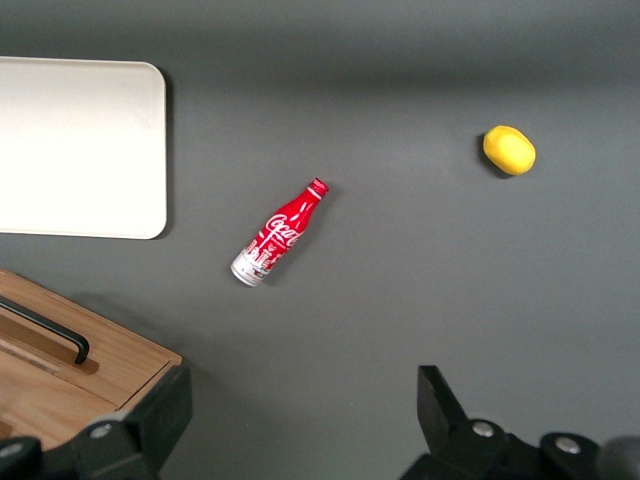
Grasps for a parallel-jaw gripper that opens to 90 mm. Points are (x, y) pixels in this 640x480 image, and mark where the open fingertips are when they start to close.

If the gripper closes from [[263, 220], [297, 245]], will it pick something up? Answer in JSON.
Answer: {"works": true}

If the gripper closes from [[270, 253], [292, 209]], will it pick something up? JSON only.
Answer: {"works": false, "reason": "too_narrow"}

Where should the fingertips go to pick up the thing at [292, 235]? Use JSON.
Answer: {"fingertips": [[263, 216], [299, 247]]}

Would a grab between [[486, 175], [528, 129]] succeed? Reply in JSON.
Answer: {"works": true}

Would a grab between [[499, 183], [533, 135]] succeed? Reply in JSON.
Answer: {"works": true}

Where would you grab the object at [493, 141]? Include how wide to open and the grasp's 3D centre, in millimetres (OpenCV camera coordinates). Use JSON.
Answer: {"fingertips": [[489, 171], [524, 132]], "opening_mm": 75, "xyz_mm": [270, -132, 568]}

